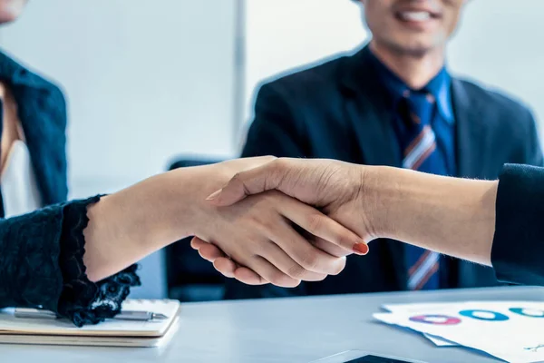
Quick check: width of the necktie knot? -> I'd estimate 0.039 meters.
The lace cuff is how far from the camera? -> The lace cuff sits about 0.983 meters away.
Camera-to-necktie knot range? -> It's 1.394 meters away.
